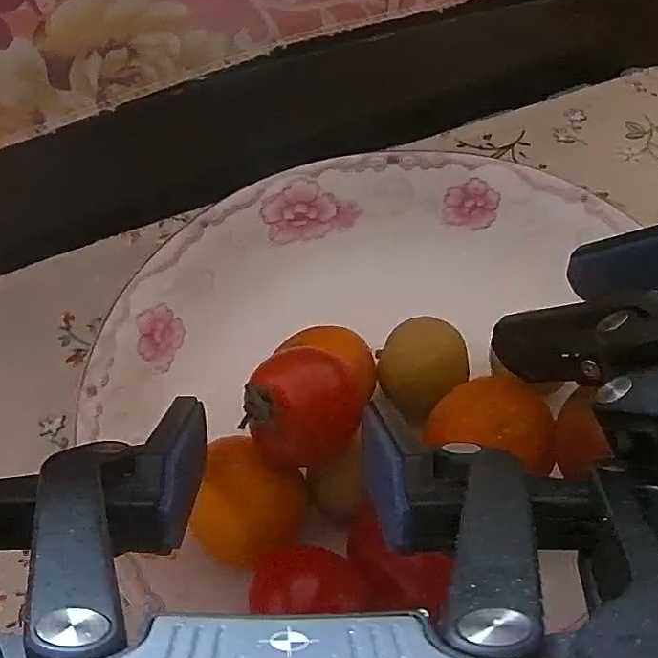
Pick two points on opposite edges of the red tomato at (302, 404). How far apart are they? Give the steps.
Physical span ≈ 2.8 cm
Edge pixels: (276, 463), (326, 352)
Span in pixels = √((326 − 276)² + (463 − 352)²) = 122 px
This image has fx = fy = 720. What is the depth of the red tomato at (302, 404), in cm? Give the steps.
Depth = focal length × physical span ÷ span in pixels = 720 × 2.8 ÷ 122 = 16.5 cm
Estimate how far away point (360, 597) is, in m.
0.14
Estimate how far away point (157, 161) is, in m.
0.27
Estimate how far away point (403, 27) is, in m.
0.27
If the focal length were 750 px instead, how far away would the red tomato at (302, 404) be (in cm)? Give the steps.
Depth = focal length × physical span ÷ span in pixels = 750 × 2.8 ÷ 122 = 17.2 cm
